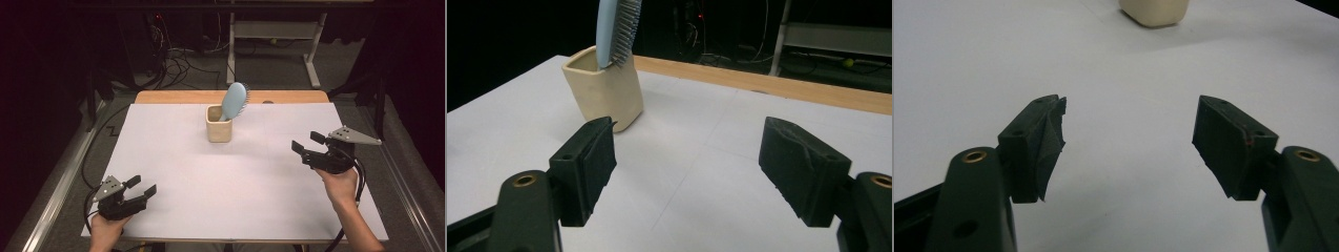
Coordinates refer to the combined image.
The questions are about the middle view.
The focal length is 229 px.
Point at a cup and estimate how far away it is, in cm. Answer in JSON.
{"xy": [603, 93], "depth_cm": 30.2}
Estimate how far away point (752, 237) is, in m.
0.22
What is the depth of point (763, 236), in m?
0.22
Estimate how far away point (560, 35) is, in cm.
116.4
